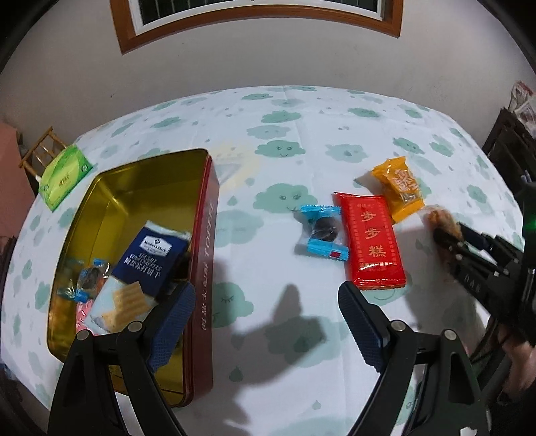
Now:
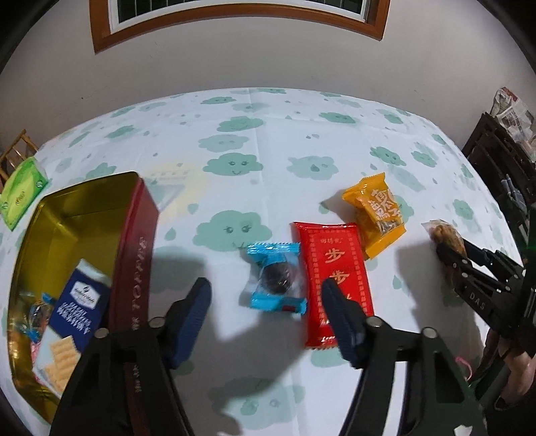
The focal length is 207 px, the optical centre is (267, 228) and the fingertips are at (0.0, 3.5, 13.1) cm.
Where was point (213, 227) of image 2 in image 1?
[269, 195]
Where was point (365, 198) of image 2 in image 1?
[390, 175]
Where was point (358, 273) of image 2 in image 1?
[387, 230]
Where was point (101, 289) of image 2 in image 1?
[173, 241]
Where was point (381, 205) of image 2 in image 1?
[402, 181]
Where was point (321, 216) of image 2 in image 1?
[355, 189]
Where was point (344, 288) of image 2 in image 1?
[377, 242]
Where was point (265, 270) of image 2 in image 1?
[316, 223]
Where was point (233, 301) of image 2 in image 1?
[290, 251]
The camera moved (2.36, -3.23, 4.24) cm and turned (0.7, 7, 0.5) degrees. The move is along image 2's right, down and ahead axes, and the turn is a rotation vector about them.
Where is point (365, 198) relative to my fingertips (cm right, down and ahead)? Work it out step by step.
In image 1: (390, 175)
Lens distortion: too large to triangulate
Estimated depth ≈ 17.8 cm
Right of the camera ≈ 9.3 cm
Down from the camera ≈ -2.8 cm
From the fingertips = (right, down, depth) − fingertips = (9.3, -2.8, 17.8) − (0.0, 3.5, 13.1) = (9.3, -6.3, 4.7) cm
Would the fingertips close on that exact spot? no
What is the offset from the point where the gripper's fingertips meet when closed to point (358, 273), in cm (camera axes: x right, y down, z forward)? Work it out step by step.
In image 1: (387, 230)
Lens distortion: too large to triangulate
Estimated depth ≈ 15.2 cm
Right of the camera ≈ 7.4 cm
Down from the camera ≈ 3.7 cm
From the fingertips = (right, down, depth) − fingertips = (7.4, 3.7, 15.2) − (0.0, 3.5, 13.1) = (7.4, 0.2, 2.1) cm
Would the fingertips close on that exact spot? no
